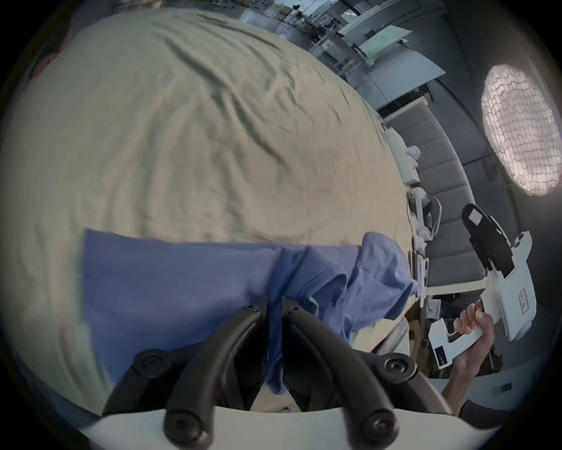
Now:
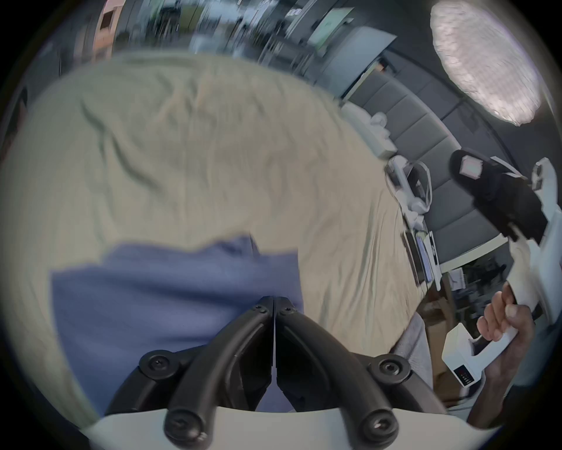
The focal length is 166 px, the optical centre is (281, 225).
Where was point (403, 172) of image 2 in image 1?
[421, 203]
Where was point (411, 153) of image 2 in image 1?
[430, 188]
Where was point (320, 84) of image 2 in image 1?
[360, 91]
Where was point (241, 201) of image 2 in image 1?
[335, 198]
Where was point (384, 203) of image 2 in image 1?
[402, 224]
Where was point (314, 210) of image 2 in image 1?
[368, 217]
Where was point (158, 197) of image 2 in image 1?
[286, 176]
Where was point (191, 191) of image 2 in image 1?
[308, 180]
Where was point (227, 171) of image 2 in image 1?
[327, 171]
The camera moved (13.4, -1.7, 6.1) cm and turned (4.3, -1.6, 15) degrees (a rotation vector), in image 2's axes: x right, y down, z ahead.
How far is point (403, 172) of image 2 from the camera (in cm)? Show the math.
In image 1: (421, 203)
Lens distortion: too large to triangulate
Estimated depth ≈ 51.3 cm
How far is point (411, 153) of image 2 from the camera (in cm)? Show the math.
In image 1: (430, 188)
Lens distortion: too large to triangulate
Estimated depth ≈ 59.3 cm
